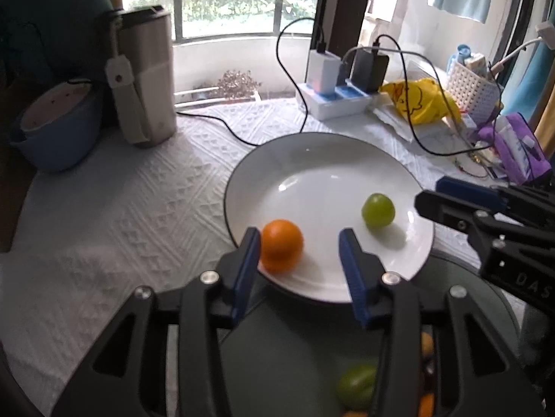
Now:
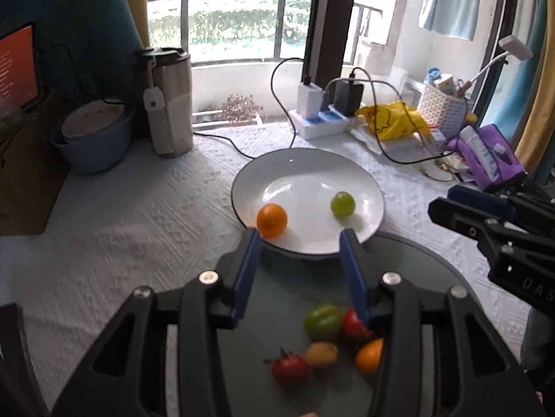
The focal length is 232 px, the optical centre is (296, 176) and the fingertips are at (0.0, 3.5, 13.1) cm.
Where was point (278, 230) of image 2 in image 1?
[290, 261]
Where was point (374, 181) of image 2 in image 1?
[413, 178]
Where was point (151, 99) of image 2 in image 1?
[116, 72]
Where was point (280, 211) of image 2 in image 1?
[296, 232]
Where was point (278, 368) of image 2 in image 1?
out of view
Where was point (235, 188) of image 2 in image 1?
[230, 189]
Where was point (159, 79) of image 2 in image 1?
[127, 44]
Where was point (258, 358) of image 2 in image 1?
out of view
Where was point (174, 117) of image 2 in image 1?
[149, 94]
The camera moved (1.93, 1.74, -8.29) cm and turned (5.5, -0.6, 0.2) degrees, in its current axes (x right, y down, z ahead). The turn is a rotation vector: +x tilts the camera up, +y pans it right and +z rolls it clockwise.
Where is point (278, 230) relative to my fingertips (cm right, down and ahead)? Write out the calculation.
In image 1: (290, 261)
Lens distortion: small
Without the rotation = (290, 261) rotated by (-5.5, 0.6, -0.2) degrees = (293, 287)
Disparity in y = 287 - 230 = 57 px
Pixels from centre = 287 - 176 = 111 px
Depth = (focal length × move down - pixels from centre × move ahead) / disparity = (232 × 1.74 - 111 × (-8.29)) / 57 = (403.68 - (-920.19)) / 57 = 1323.87 / 57 = 23.2 cm
Right of the camera = (x - centre x) × depth / focal length = (278 - 296) × 23.2 / 232 = -1.8 cm
Down from the camera = (y - centre y) × depth / focal length = (230 - 176) × 23.2 / 232 = 5.4 cm
Offset = (right, down, depth) - fingertips = (-1.8, 5.4, 23.2) - (0.0, 3.5, 13.1) = (-1.8, 1.9, 10.1) cm
Would closing now pinch that exact spot? no
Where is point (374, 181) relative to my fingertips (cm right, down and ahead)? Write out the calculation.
In image 1: (413, 178)
Lens distortion: too large to triangulate
Depth by eye ≈ 28.7 cm
Right of the camera ≈ 10.0 cm
Down from the camera ≈ 0.6 cm
Offset = (right, down, depth) - fingertips = (10.0, 0.6, 28.7) - (0.0, 3.5, 13.1) = (10.0, -2.9, 15.6) cm
Would closing now pinch that exact spot? no
